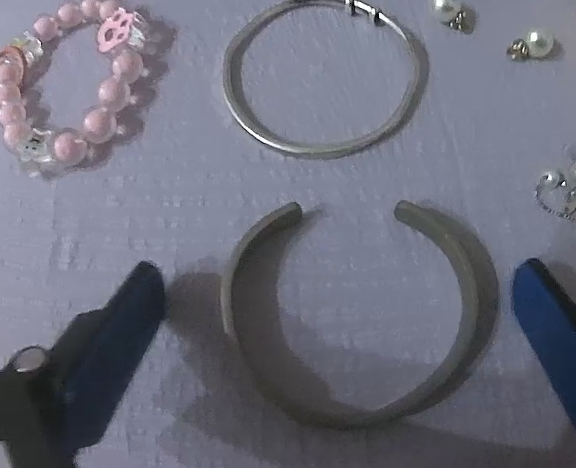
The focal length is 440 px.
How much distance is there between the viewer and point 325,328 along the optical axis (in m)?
0.12

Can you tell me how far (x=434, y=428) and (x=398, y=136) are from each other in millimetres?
90

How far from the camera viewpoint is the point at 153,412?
11.4 cm

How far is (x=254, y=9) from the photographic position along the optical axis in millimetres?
162

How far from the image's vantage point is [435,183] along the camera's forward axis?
12.9cm

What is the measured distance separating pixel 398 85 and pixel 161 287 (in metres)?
0.10

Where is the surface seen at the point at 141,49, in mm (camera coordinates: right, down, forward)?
(-61, -71, 159)

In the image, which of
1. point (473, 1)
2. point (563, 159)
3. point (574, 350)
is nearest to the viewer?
point (574, 350)

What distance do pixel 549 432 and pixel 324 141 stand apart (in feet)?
0.37

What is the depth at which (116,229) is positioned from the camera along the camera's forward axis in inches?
5.28

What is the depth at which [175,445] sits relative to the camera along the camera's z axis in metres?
0.11

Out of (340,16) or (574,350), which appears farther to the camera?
(340,16)

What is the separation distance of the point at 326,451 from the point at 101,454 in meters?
0.06

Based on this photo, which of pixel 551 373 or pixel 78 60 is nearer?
pixel 551 373

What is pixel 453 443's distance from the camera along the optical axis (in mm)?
103

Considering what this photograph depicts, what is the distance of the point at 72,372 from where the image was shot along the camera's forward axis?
7.4 centimetres

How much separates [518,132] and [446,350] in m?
0.08

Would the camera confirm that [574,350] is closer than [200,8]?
Yes

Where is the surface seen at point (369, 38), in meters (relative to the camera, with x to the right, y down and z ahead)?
(0.030, -0.072, 0.151)

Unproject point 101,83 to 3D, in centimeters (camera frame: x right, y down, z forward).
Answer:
(-7.5, -5.6, 15.6)

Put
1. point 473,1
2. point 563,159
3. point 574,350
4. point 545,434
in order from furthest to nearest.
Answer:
1. point 473,1
2. point 563,159
3. point 545,434
4. point 574,350

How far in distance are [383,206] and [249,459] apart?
8.2 centimetres

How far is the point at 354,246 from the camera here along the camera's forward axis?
0.410 ft
